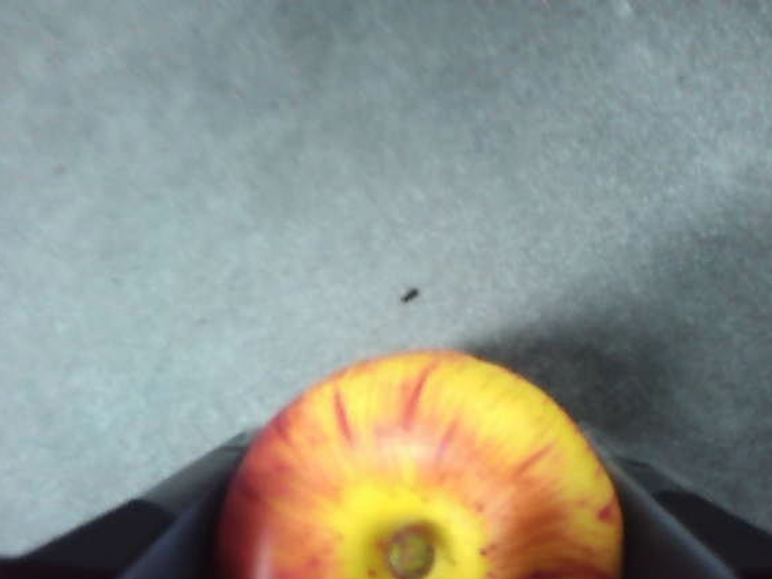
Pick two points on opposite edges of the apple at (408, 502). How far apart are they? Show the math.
Physical size ≈ 5.9 cm
Endpoints: (225, 502), (617, 502)
Apparent size = 617 − 225 = 392 px
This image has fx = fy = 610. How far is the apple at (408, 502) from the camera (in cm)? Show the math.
Distance = focal length × physical size / apparent size = 610 × 5.9 / 392 = 9.2 cm
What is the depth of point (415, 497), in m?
0.084
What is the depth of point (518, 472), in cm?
8.5
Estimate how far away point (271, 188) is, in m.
0.164
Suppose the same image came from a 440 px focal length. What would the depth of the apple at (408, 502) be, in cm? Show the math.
Distance = focal length × physical size / apparent size = 440 × 5.9 / 392 = 6.6 cm
